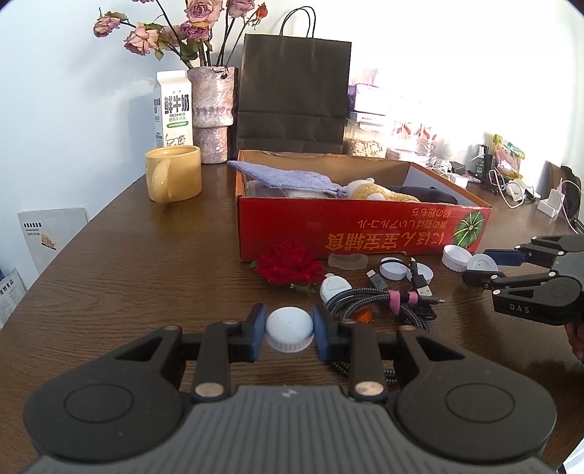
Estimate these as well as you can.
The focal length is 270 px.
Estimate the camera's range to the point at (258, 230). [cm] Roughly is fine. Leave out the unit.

25

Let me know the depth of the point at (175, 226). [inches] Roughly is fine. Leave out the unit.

13

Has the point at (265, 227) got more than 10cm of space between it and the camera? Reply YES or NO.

YES

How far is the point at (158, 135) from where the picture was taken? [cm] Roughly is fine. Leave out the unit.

52

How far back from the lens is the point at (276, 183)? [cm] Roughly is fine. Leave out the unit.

27

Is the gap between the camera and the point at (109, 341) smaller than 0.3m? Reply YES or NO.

YES

